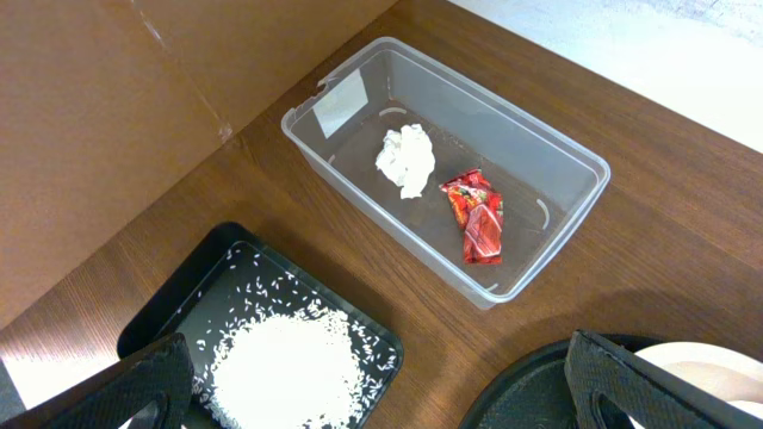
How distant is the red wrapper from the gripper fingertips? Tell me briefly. Distance from the fingertips to the red wrapper: 366 mm.
